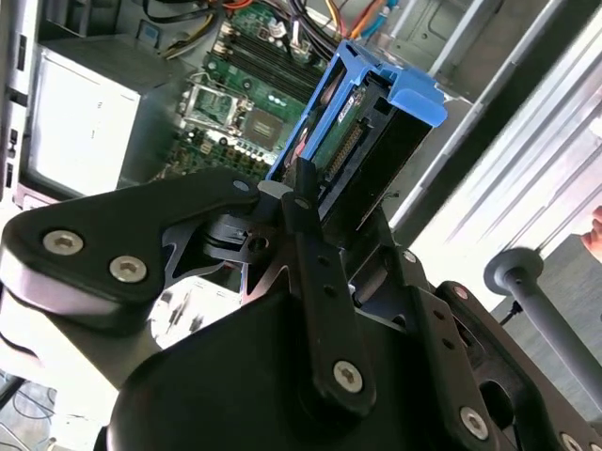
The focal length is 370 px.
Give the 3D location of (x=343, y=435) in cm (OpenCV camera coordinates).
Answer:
(0.7, 3.6, 6.2)

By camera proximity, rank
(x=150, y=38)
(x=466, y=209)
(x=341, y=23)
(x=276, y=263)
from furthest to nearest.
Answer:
(x=466, y=209) → (x=150, y=38) → (x=341, y=23) → (x=276, y=263)

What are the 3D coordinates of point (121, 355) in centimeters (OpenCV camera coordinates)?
(-3.2, 2.4, 6.6)

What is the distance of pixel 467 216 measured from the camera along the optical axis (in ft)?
1.639

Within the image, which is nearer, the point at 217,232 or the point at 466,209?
the point at 217,232

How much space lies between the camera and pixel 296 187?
12.9 centimetres

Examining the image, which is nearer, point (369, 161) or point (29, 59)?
point (369, 161)

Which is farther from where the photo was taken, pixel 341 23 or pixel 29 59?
pixel 341 23

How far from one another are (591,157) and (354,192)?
46.2cm

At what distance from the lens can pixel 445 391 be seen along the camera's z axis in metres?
0.071

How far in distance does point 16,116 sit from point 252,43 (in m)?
0.230

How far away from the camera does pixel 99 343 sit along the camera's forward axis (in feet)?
0.218

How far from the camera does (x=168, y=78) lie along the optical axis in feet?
1.167

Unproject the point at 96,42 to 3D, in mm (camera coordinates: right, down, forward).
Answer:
(-188, -167, 340)

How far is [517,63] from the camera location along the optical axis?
25.4 cm

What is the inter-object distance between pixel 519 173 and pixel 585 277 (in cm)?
144.2

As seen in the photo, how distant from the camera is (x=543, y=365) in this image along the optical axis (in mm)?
1887

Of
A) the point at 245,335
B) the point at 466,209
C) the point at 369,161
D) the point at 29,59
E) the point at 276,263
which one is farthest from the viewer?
the point at 466,209

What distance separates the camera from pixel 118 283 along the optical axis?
6.6 centimetres

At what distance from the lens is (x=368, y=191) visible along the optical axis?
137mm

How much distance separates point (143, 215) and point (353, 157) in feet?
0.255

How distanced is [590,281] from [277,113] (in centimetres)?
171.3

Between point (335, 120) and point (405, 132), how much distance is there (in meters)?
0.033
